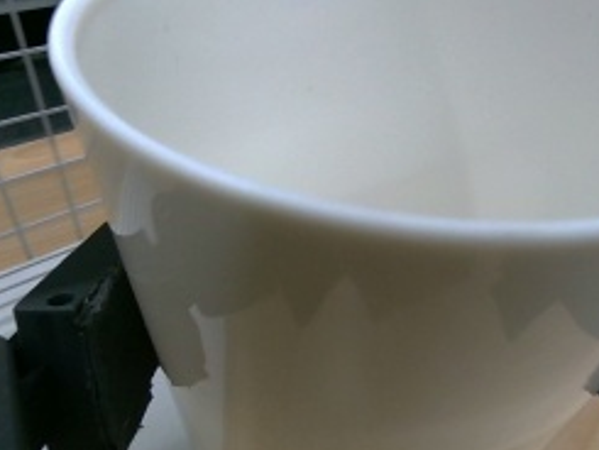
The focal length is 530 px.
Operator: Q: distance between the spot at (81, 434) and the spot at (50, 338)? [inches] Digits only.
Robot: 0.6
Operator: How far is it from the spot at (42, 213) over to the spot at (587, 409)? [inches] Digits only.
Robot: 11.7
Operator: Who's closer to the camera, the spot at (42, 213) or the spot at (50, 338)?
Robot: spot at (50, 338)
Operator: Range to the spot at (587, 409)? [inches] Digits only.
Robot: 8.8
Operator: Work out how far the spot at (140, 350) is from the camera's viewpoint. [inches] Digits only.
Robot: 3.3
